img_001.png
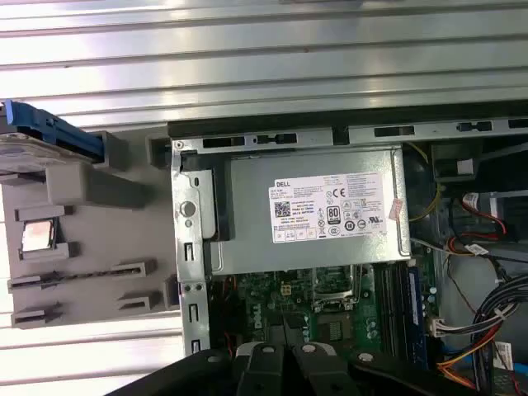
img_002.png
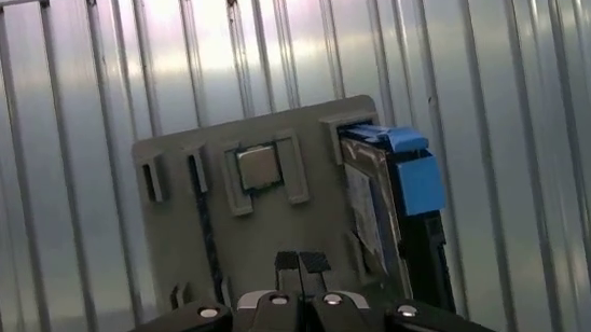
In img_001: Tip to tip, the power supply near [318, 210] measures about twelve centimetres.
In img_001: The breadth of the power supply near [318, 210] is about eight centimetres.
